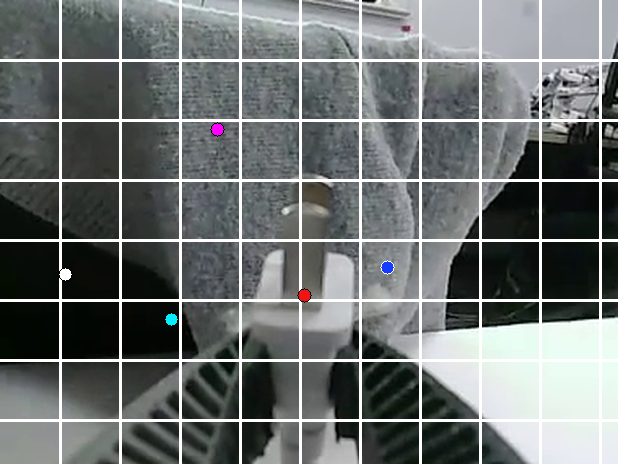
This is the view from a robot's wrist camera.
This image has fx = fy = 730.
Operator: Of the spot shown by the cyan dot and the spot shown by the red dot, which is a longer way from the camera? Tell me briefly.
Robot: My answer is the spot shown by the cyan dot.
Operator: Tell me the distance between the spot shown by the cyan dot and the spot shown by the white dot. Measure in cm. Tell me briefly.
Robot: Looks like 8.3 cm.
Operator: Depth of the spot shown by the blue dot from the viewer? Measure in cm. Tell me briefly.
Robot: Close to 43.0 cm.
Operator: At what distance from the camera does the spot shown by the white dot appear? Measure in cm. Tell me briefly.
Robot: I'd estimate 49.0 cm.
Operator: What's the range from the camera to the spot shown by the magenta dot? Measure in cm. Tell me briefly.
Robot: Looks like 41.1 cm.
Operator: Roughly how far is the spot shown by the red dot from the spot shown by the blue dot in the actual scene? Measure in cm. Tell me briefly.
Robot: The distance is about 31.1 cm.
